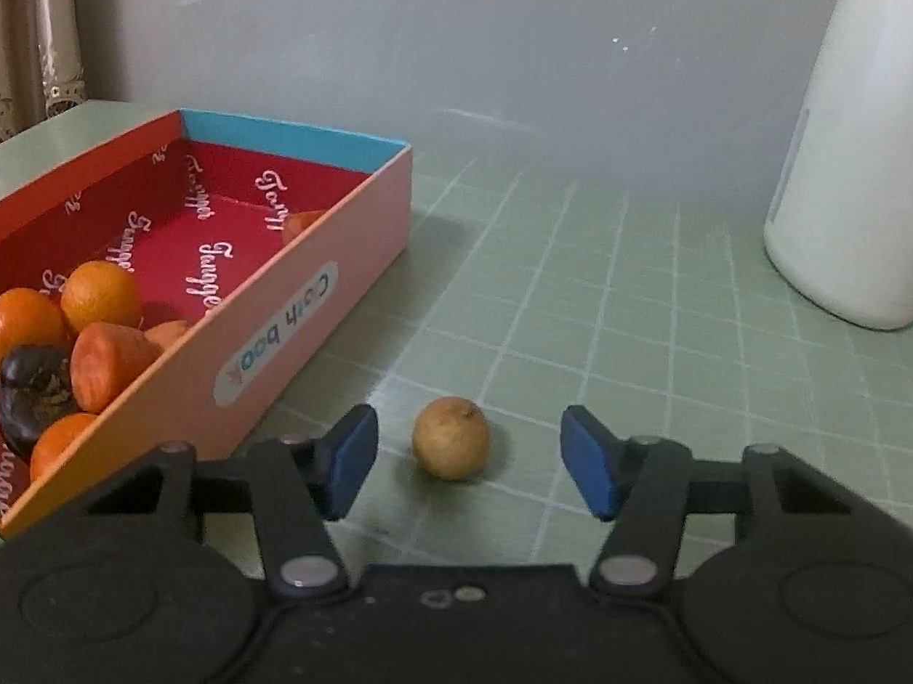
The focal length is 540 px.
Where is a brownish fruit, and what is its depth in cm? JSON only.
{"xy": [453, 436], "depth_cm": 16.2}
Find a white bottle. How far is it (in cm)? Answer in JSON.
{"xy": [909, 81], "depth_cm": 19.0}
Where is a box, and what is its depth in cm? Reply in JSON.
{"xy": [186, 200], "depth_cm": 30.7}
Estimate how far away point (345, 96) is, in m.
0.452
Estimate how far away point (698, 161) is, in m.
0.373
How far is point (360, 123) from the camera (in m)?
0.461
